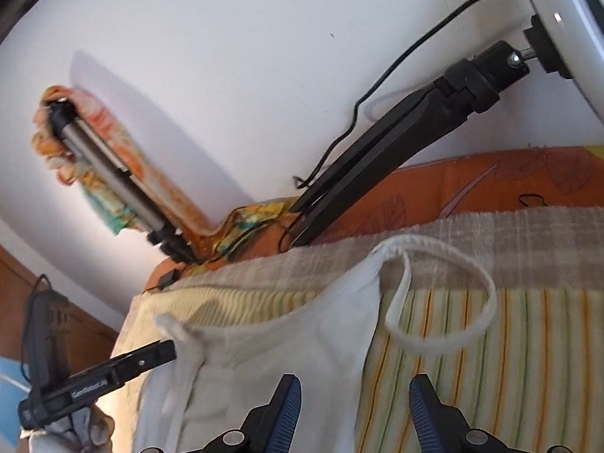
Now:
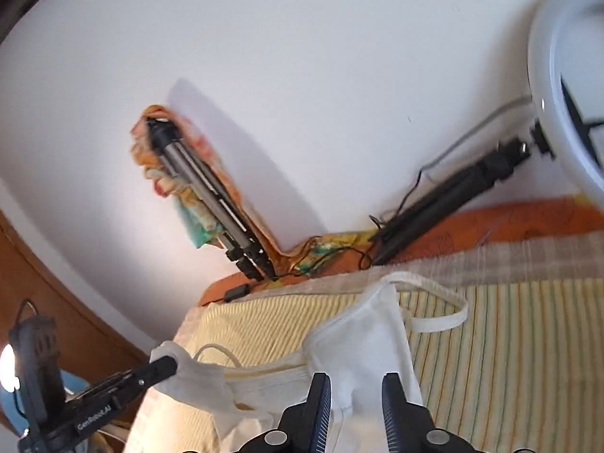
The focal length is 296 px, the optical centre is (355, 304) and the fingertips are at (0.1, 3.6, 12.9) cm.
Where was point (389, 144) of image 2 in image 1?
[307, 74]
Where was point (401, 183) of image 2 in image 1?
[331, 127]
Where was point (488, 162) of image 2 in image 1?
[453, 81]
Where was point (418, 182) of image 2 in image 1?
[354, 122]
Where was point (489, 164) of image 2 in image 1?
[457, 84]
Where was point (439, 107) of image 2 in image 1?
[374, 10]
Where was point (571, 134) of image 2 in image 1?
[597, 39]
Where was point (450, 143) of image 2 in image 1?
[396, 62]
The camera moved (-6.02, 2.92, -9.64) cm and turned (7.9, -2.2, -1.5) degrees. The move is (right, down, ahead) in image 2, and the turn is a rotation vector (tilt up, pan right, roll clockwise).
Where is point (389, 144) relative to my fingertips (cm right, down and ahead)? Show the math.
Match in image 1: (307, 74)
Lens distortion: too large to triangulate
Estimated depth ≈ 28.5 cm
Right of the camera ≈ 3.6 cm
Down from the camera ≈ -17.4 cm
From the fingertips = (right, down, depth) - fingertips = (3.6, -17.4, 28.5) - (0.1, 3.6, 12.9) = (3.5, -21.0, 15.6) cm
If I closed now, would that point be between the fingertips? no
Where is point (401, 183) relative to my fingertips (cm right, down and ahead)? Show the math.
Match in image 1: (331, 127)
Lens distortion: too large to triangulate
Estimated depth ≈ 32.2 cm
Right of the camera ≈ 5.3 cm
Down from the camera ≈ -14.2 cm
From the fingertips = (right, down, depth) - fingertips = (5.3, -14.2, 32.2) - (0.1, 3.6, 12.9) = (5.2, -17.8, 19.3) cm
If I closed now, would that point be between the fingertips? no
